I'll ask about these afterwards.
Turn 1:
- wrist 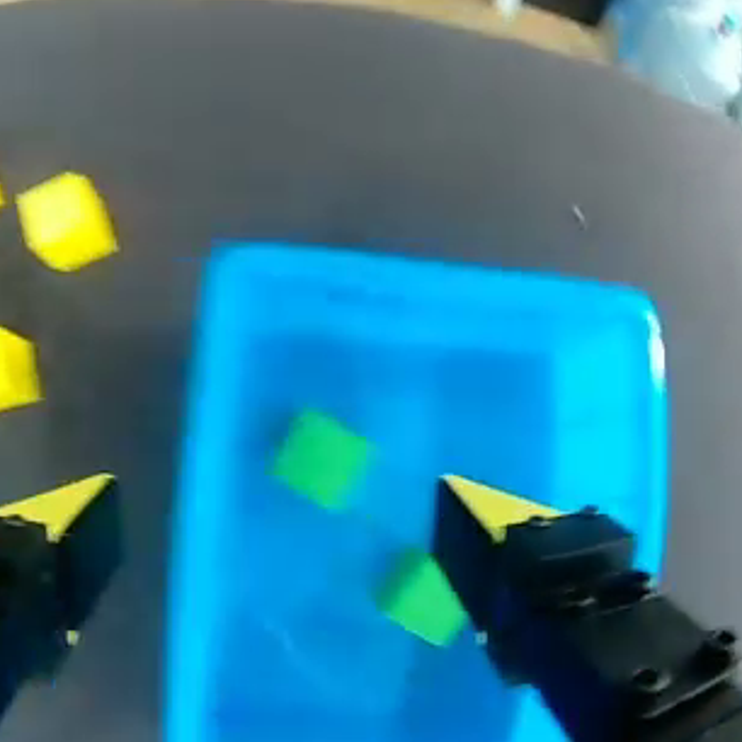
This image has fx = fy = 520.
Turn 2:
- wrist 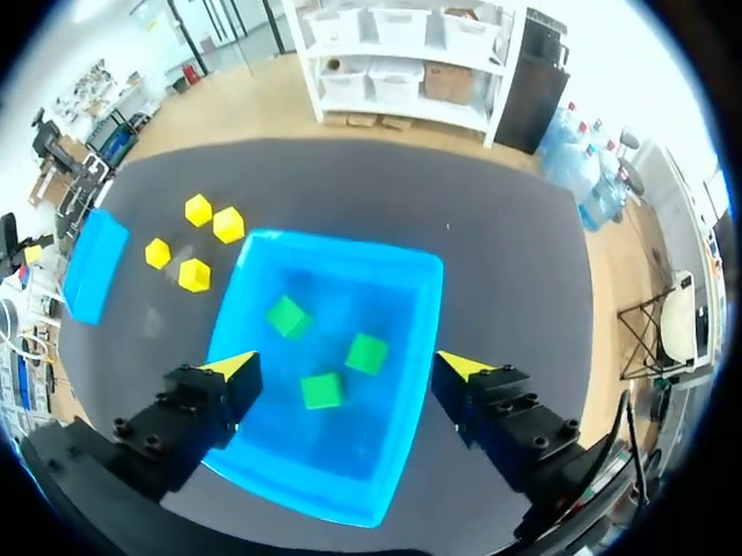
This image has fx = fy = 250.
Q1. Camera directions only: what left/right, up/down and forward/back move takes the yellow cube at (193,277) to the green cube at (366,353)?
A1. right 20.7 centimeters; down 6.3 centimeters; back 5.0 centimeters

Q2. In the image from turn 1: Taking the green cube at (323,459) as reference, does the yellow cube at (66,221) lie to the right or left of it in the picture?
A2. left

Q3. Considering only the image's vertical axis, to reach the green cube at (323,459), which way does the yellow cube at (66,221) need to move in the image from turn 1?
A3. down

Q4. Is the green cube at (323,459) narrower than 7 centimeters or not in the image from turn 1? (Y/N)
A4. Y

